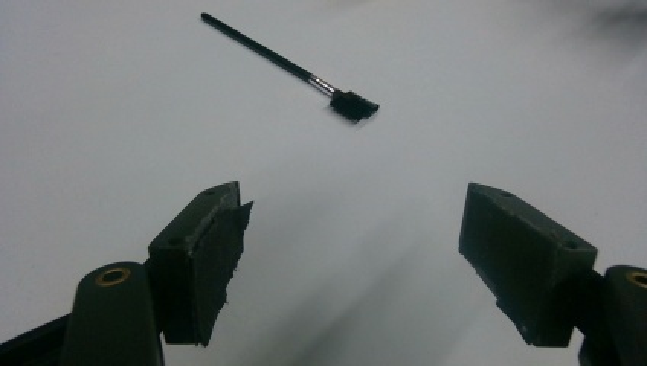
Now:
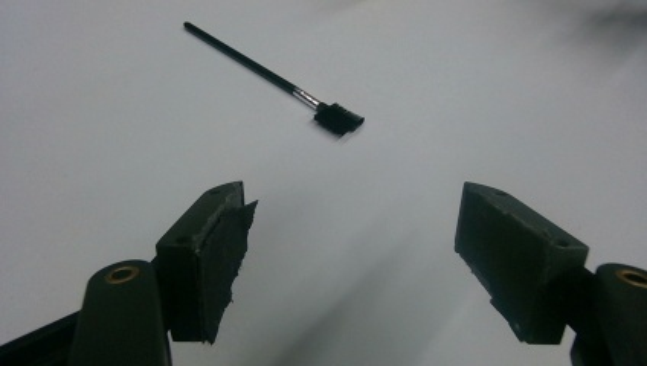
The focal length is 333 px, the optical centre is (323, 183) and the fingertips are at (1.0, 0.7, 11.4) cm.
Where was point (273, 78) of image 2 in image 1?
[288, 66]
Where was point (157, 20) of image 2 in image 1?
[175, 12]
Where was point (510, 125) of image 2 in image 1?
[516, 122]
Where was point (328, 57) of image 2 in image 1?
[343, 47]
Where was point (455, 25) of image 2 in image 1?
[464, 22]
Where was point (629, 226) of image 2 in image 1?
[635, 228]
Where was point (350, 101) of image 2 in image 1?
[365, 89]
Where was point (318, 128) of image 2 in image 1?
[333, 115]
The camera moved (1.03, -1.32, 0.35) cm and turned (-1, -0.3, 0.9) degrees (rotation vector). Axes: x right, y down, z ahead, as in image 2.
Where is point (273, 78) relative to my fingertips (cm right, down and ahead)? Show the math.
Same point in image 1: (288, 66)
Lens distortion: small
Without the rotation = (288, 66) rotated by (1, 0.3, -0.9) degrees = (288, 60)
Disparity in y = 60 - 78 = -18 px
Pixels from centre = 60 - 183 = -123 px
Depth = (focal length × move down - pixels from centre × move ahead) / disparity = (333 × (-1.32) - (-123) × 0.35) / (-18) = (-439.56 - (-43.05)) / (-18) = -396.51 / (-18) = 22.0 cm
Right of the camera = (x - centre x) × depth / focal length = (273 - 323) × 22.0 / 333 = -3.3 cm
Down from the camera = (y - centre y) × depth / focal length = (78 - 183) × 22.0 / 333 = -6.9 cm
Offset = (right, down, depth) - fingertips = (-3.3, -6.9, 22.0) - (1.0, 0.7, 11.4) = (-4.3, -7.6, 10.6) cm
If I closed now, would that point be between the fingertips? no
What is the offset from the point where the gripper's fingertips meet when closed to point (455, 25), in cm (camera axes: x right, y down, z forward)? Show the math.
Same point in image 1: (464, 22)
Lens distortion: small
Without the rotation = (464, 22) rotated by (1, 0.3, -0.9) degrees = (465, 12)
Disparity in y = 12 - 25 = -13 px
Pixels from centre = 12 - 183 = -171 px
Depth = (focal length × move down - pixels from centre × move ahead) / disparity = (333 × (-1.32) - (-171) × 0.35) / (-13) = (-439.56 - (-59.85)) / (-13) = -379.71 / (-13) = 29.2 cm
Right of the camera ≈ 11.7 cm
Down from the camera ≈ -14.0 cm
Offset = (right, down, depth) - fingertips = (11.7, -14.0, 29.2) - (1.0, 0.7, 11.4) = (10.7, -14.7, 17.8) cm
If I closed now, would that point be between the fingertips? no
